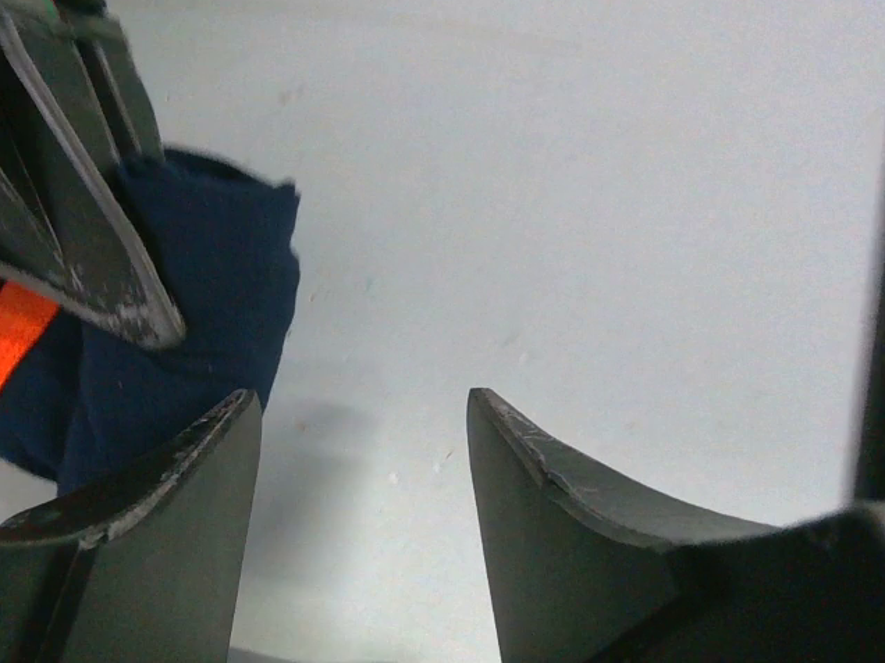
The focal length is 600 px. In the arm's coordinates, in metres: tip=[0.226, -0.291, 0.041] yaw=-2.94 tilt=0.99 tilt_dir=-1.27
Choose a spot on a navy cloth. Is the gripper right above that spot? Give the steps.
Navy cloth: at (100, 398)
Spot straight below the gripper: (380, 405)
Gap right in the picture ~ -0.073 m
Gap up in the picture ~ 0.002 m
Picture right, in the arm's axes = (cos(yaw), sin(yaw)) = (cos(-2.94), sin(-2.94)) = (-0.980, -0.200)
Picture up, in the arm's axes = (-sin(yaw), cos(yaw)) = (0.200, -0.980)
Move = gap right * picture right + gap up * picture up = -0.073 * (-0.980, -0.200) + 0.002 * (0.200, -0.980) = (0.072, 0.013) m
Goal = tip + move = (0.226, -0.291) + (0.072, 0.013) = (0.298, -0.278) m
Length of the move = sqrt(0.072**2 + 0.013**2) = 0.073 m
Lined up (within 0.02 m)? 0.073 >= 0.02, so no
